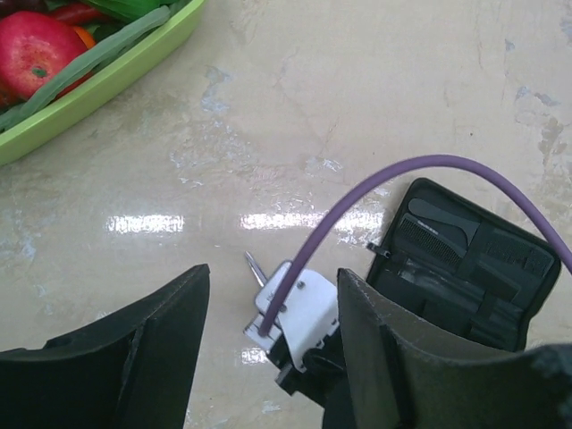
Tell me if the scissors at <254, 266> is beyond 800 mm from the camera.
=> no
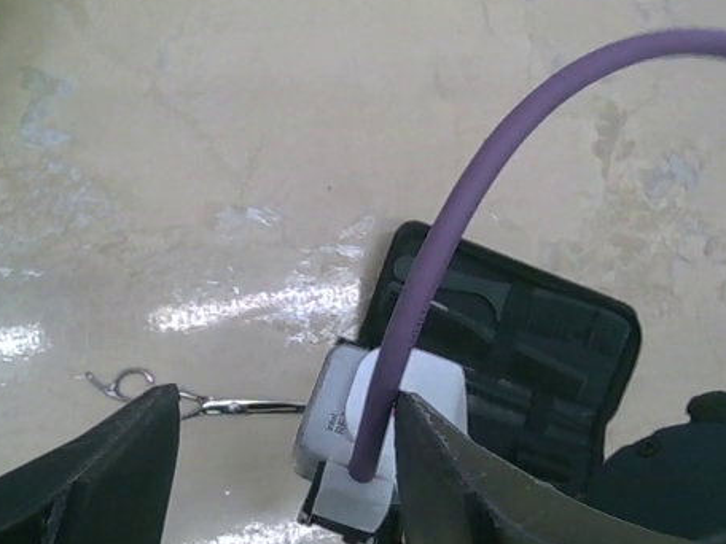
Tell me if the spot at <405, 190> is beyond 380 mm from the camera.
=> yes
